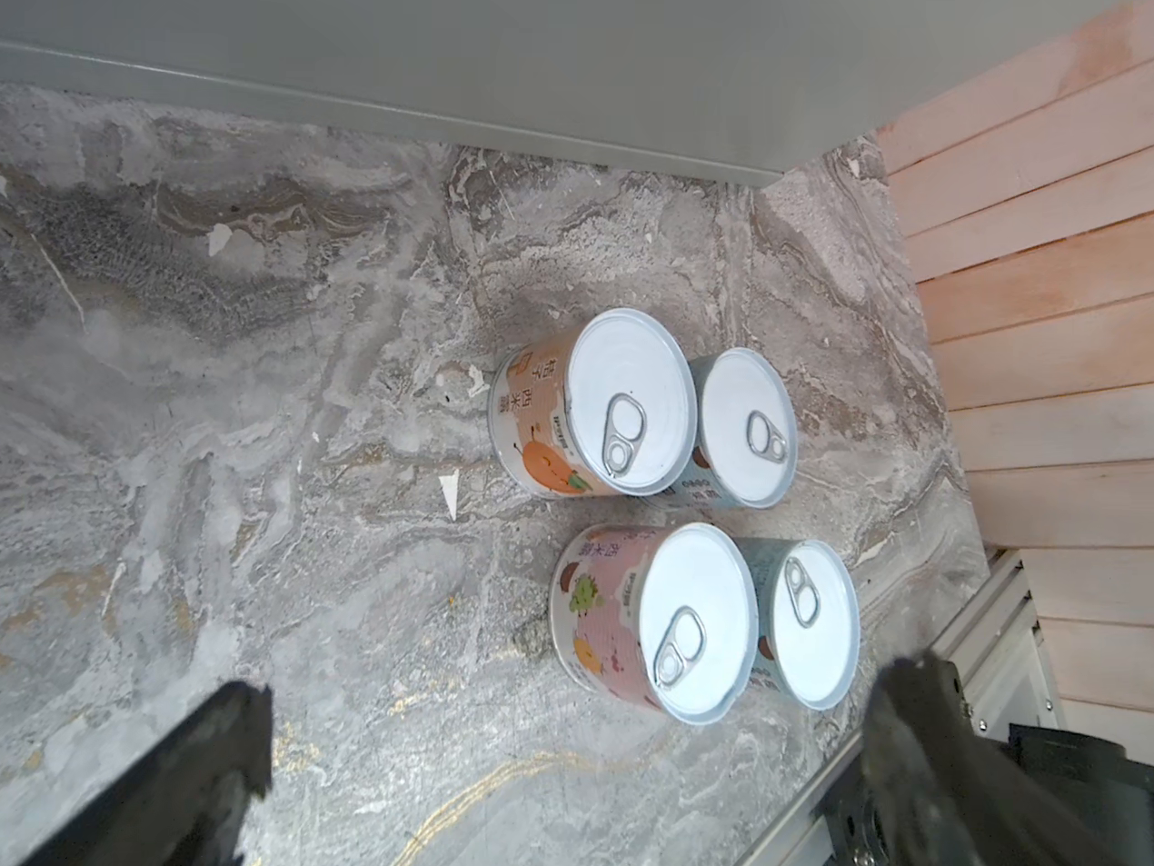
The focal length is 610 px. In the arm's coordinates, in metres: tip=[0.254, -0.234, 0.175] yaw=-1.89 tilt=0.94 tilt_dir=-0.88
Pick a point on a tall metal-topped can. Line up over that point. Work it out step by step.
Tall metal-topped can: pixel (591, 411)
Going straight down, the gripper lands at: (284, 624)
Gap right in the image ≈ 0.094 m
Gap up in the image ≈ 0.073 m
Image right, in the arm's axes = (cos(yaw), sin(yaw)) = (cos(-1.89), sin(-1.89)) = (-0.314, -0.949)
Image up, in the arm's axes = (-sin(yaw), cos(yaw)) = (0.949, -0.314)
Move = gap right * image right + gap up * image up = 0.094 * (-0.314, -0.949) + 0.073 * (0.949, -0.314) = (0.040, -0.112) m
Goal = tip + move = (0.254, -0.234) + (0.040, -0.112) = (0.294, -0.346) m
Length of the move = sqrt(0.040^2 + (-0.112)^2) = 0.119 m
Lined up to begin with (within 0.02 m)? 0.119 >= 0.02, so no
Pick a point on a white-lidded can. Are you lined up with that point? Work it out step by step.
White-lidded can: pixel (810, 615)
Going straight down, the gripper lands at: (284, 624)
Gap right in the image ≈ 0.238 m
Gap up in the image ≈ -0.008 m
Image right, in the arm's axes = (cos(yaw), sin(yaw)) = (cos(-1.89), sin(-1.89)) = (-0.314, -0.949)
Image up, in the arm's axes = (-sin(yaw), cos(yaw)) = (0.949, -0.314)
Move = gap right * image right + gap up * image up = 0.238 * (-0.314, -0.949) + (-0.008) * (0.949, -0.314) = (-0.082, -0.223) m
Goal = tip + move = (0.254, -0.234) + (-0.082, -0.223) = (0.172, -0.457) m
Length of the move = sqrt((-0.082)^2 + (-0.223)^2) = 0.238 m
Lined up (within 0.02 m)? 0.238 >= 0.02, so no
